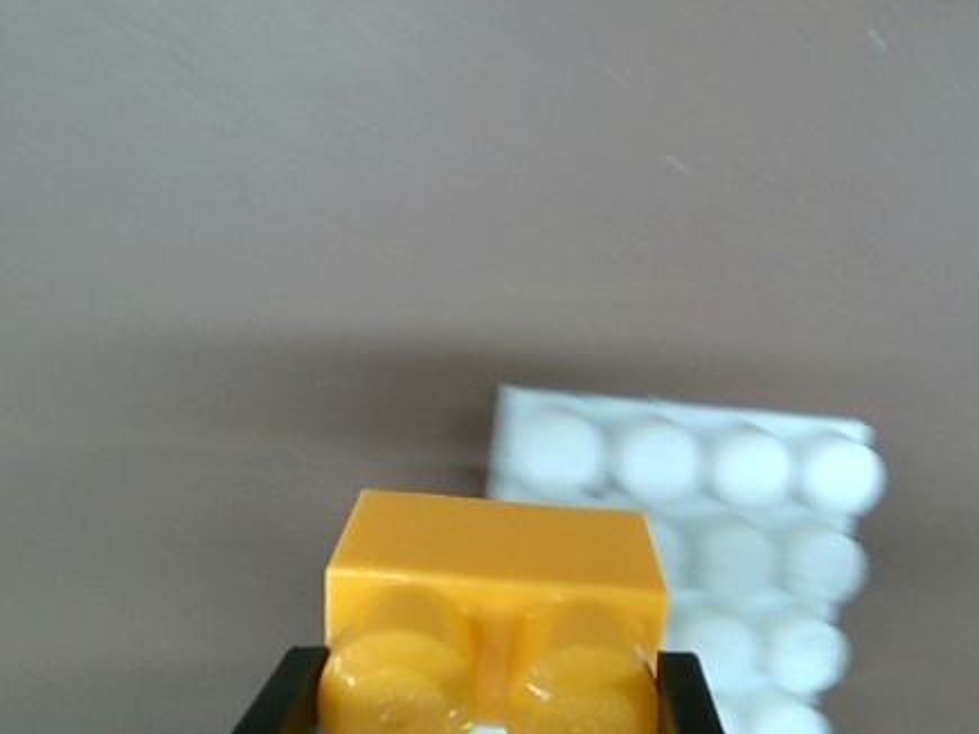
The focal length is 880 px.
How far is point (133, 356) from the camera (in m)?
0.262
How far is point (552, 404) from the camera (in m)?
0.285
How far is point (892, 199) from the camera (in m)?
0.299
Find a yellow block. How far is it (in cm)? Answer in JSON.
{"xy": [473, 611], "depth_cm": 15.7}
